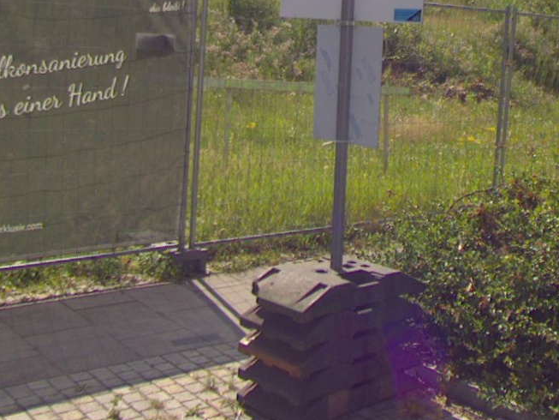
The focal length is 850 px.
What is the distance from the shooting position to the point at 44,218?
205 inches

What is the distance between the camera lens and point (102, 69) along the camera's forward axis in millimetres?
5265

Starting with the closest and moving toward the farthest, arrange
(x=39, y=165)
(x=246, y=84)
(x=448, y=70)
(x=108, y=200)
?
(x=39, y=165) → (x=108, y=200) → (x=246, y=84) → (x=448, y=70)

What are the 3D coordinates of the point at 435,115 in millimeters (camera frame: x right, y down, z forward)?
(2752, -1596, 14823)

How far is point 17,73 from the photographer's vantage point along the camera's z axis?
4.89 metres

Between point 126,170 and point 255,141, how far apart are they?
5.58 m

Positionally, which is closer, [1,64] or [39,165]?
[1,64]

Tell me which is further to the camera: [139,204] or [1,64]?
[139,204]

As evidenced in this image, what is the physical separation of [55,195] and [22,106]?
583 mm

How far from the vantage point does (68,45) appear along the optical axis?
199 inches

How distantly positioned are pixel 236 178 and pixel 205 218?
86 cm

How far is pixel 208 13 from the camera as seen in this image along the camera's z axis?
221 inches

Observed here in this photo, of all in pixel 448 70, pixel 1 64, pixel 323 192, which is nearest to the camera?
pixel 1 64

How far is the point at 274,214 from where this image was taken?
22.8 ft

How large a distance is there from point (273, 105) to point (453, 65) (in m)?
8.47

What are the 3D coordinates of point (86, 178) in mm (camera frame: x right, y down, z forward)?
(-1192, -192, 5308)

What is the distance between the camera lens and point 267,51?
673 inches

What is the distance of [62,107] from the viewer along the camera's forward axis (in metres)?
5.12

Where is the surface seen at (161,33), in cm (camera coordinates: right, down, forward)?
(-77, -110, 547)

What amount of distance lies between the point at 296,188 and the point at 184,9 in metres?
2.09

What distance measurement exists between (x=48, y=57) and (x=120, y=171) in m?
0.85

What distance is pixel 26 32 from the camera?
16.1ft

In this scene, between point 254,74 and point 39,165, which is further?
point 254,74
